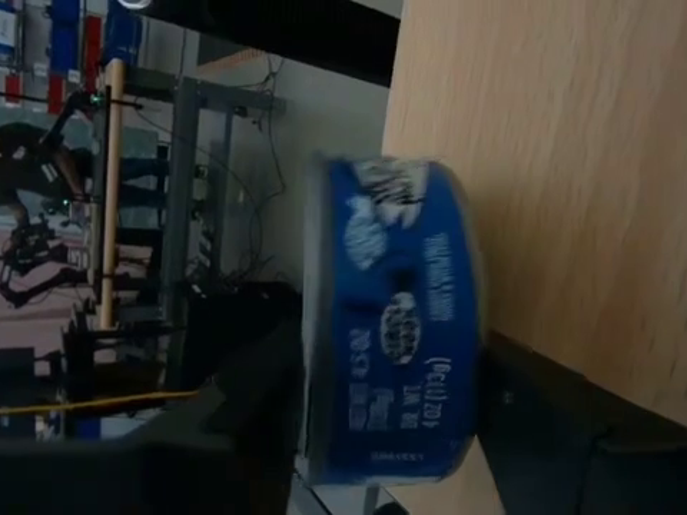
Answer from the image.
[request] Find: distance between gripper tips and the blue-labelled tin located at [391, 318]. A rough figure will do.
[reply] 1 inch
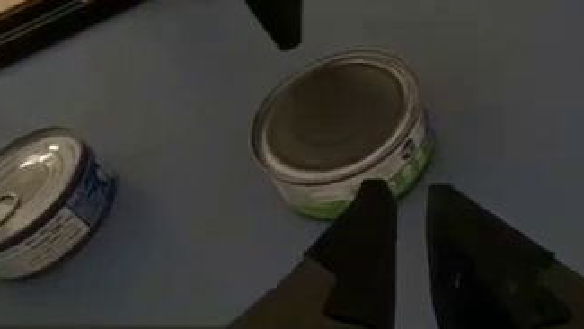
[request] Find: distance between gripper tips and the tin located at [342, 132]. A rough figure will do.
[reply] 6 inches
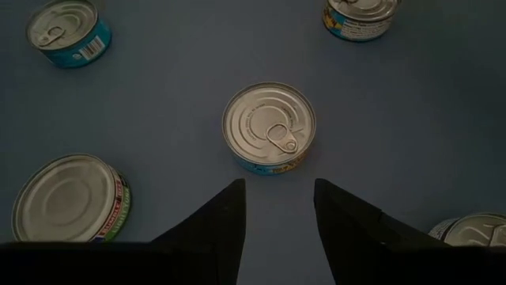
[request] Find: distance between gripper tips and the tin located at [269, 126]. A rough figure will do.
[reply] 5 inches
